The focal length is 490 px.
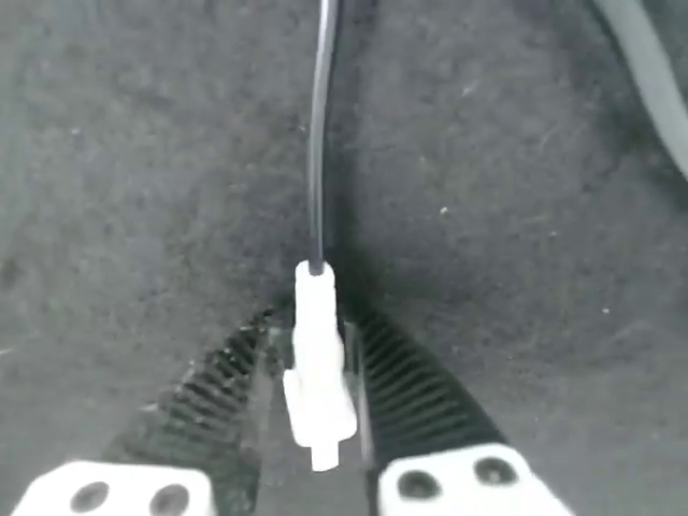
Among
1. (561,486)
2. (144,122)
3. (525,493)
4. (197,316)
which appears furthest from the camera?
(561,486)

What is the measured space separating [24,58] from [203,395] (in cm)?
7.1

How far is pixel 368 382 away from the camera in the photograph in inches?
3.96

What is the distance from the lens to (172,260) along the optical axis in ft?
0.371

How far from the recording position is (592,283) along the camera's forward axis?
109 mm

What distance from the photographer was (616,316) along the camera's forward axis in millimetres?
113

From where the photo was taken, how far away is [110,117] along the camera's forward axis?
0.095 m

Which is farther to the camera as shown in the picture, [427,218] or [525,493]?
[427,218]

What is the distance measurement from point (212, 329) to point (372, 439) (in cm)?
5.3

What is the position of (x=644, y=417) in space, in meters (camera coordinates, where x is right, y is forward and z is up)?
(0.081, 0.129, -0.044)

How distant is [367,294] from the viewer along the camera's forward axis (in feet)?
0.371

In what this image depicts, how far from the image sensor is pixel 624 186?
3.77 inches

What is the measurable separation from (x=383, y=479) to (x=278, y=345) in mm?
44

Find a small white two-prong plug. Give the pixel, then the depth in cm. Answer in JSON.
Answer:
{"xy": [318, 364], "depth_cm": 11.6}

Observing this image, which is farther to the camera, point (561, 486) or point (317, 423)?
point (561, 486)

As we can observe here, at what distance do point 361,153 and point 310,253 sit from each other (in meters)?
0.025

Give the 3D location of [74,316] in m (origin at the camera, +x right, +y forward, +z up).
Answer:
(-0.067, 0.125, -0.017)

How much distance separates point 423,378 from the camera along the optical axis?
0.328ft
